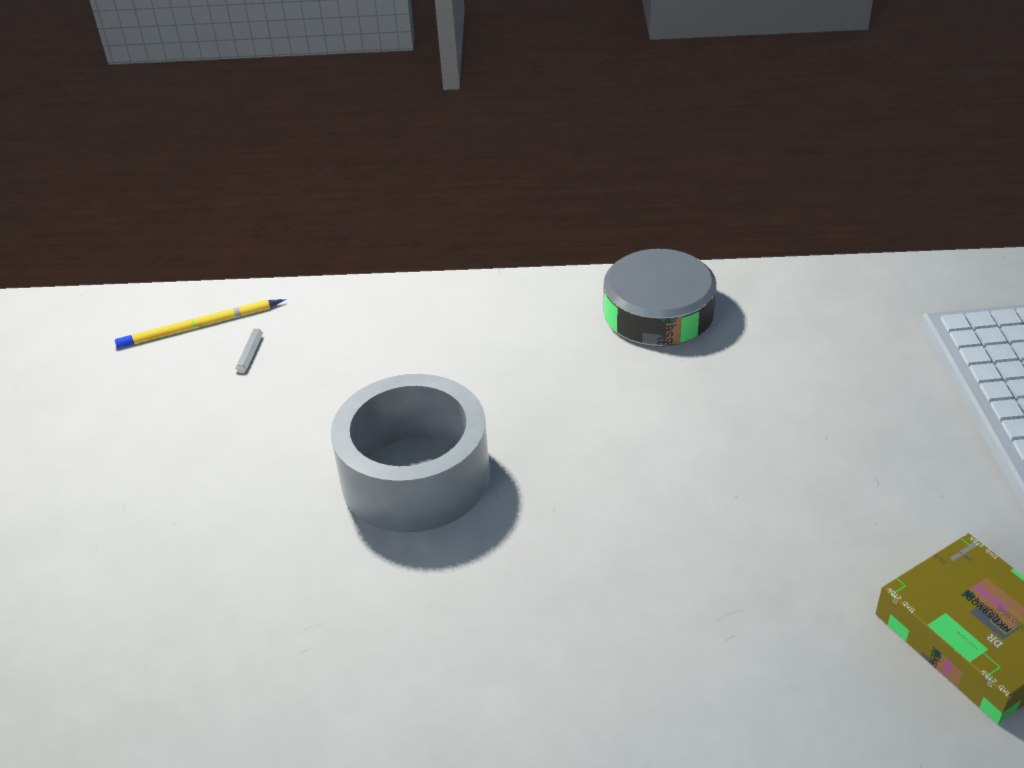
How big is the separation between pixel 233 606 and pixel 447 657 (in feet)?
0.458

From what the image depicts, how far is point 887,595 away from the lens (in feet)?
2.253

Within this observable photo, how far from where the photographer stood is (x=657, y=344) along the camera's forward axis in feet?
2.928

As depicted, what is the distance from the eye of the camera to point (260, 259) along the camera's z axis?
2325 mm

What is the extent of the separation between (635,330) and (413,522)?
23.7cm

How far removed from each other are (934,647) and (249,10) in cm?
261.0

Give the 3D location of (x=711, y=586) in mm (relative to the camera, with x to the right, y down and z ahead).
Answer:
(121, 123, 727)

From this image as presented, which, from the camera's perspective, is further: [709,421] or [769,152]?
[769,152]

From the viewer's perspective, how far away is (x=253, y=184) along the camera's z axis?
8.313 ft

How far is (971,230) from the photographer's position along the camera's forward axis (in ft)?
7.488

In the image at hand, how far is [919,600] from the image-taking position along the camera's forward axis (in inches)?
26.73

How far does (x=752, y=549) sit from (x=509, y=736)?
0.650 feet

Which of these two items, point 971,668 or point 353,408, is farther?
point 353,408

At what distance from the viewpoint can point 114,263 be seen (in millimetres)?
2339

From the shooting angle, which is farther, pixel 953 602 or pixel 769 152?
pixel 769 152

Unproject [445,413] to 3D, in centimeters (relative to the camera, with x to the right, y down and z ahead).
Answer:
(-4.5, 2.0, 81.4)

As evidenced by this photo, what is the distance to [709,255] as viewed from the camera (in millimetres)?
2263
